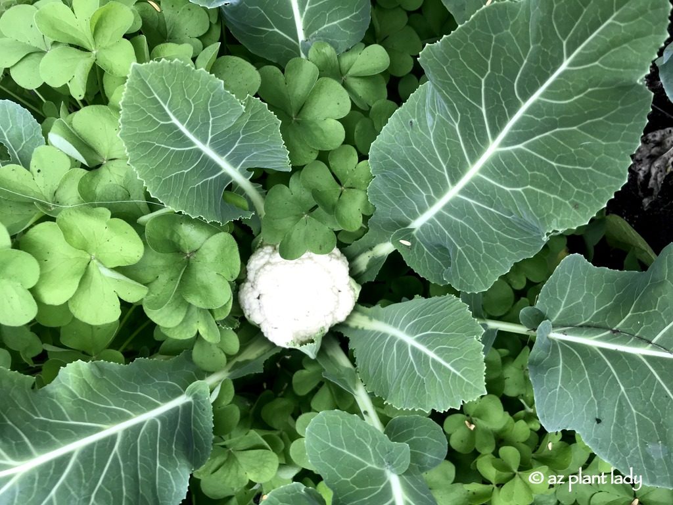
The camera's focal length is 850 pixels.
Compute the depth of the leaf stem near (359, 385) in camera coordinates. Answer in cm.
46.4cm
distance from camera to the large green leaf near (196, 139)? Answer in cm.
40.1cm
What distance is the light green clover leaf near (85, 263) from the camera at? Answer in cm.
39.8cm
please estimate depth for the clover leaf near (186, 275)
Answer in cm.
41.2cm
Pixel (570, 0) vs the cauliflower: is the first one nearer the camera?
yes
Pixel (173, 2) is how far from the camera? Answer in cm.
43.8cm
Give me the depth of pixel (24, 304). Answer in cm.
38.7cm
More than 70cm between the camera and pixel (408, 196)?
no
